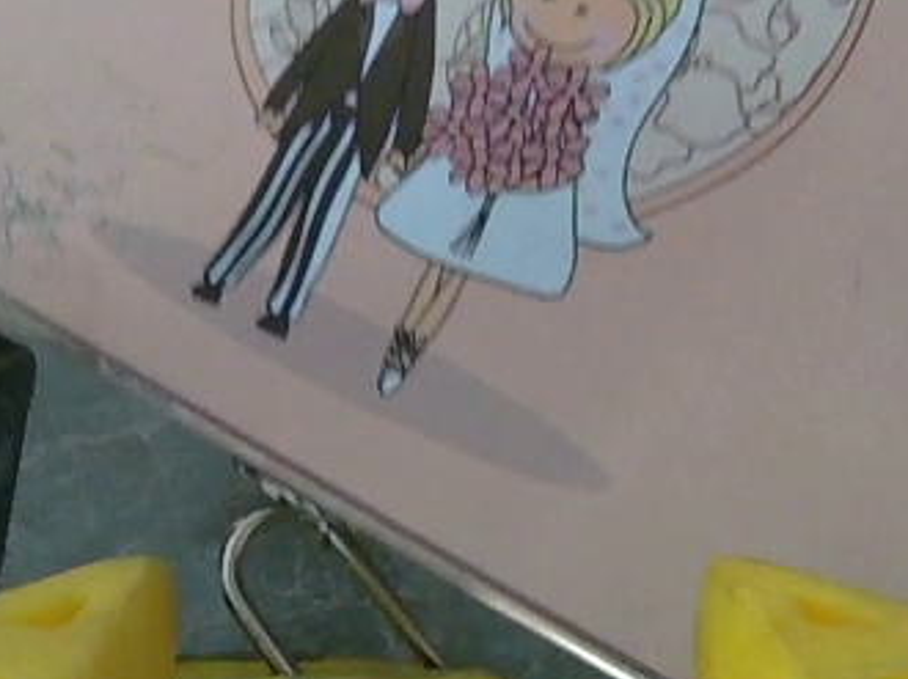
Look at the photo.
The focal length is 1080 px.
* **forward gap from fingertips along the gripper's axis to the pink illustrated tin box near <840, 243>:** 6.3 centimeters.
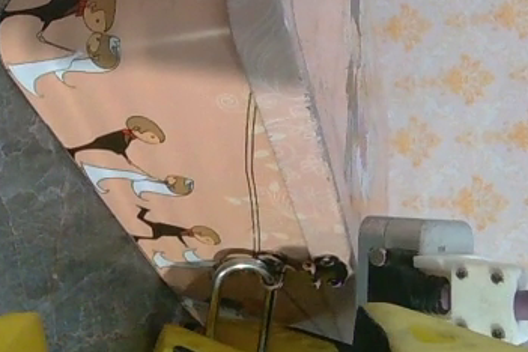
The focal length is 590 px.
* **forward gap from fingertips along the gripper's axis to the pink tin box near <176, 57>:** 6.9 centimeters.
